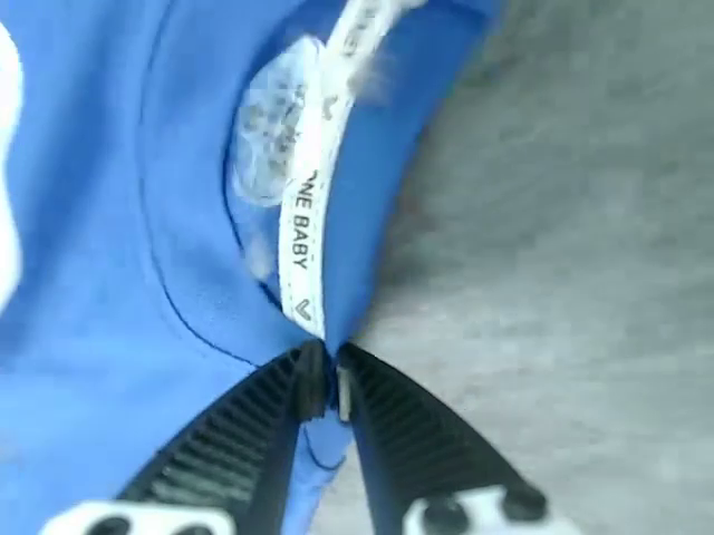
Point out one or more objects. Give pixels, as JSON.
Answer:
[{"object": "white neck tape", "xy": [307, 223]}]

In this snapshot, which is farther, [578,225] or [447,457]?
[578,225]

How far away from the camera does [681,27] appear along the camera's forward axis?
10.6cm

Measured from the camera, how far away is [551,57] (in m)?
0.108

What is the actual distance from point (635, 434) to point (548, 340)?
0.049 metres

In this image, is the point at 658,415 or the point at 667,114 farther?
the point at 658,415

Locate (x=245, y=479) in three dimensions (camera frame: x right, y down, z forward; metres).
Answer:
(-0.017, 0.037, 0.086)

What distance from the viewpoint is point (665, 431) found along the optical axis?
0.158m

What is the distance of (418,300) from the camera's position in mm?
132

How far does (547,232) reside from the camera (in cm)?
12.4

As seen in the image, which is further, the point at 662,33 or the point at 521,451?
the point at 521,451

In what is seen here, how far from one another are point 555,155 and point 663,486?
5.02 inches

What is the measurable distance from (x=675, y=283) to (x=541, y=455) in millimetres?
67

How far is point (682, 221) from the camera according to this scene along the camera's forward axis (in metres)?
0.123

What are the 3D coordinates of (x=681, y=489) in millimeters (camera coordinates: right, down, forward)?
(113, 77, 170)

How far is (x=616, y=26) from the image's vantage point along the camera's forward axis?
10.5 cm

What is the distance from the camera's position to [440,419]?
0.328ft

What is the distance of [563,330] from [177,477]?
10.5 centimetres
